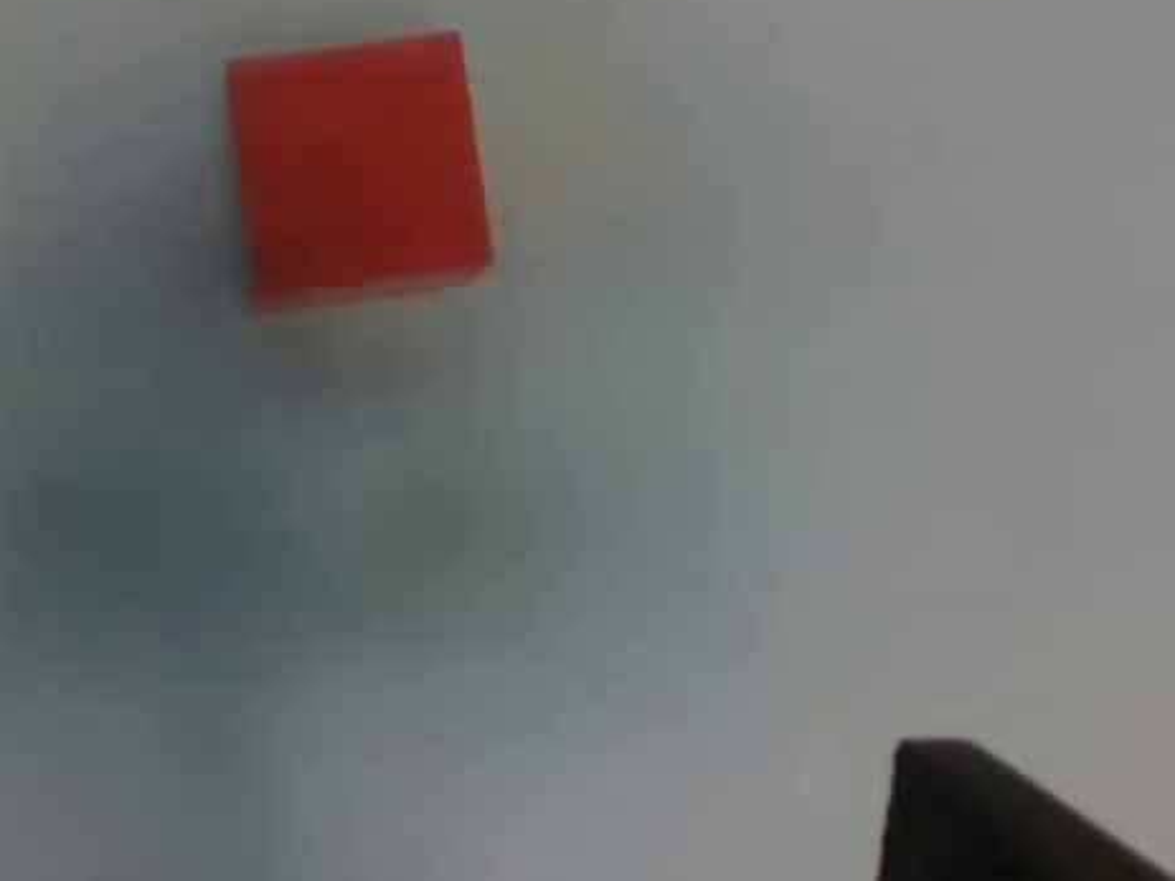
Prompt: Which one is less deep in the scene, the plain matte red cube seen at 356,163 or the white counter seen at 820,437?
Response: the plain matte red cube

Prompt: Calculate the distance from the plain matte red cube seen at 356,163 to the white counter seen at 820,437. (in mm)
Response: 110 mm

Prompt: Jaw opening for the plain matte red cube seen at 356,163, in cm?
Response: 4.1 cm

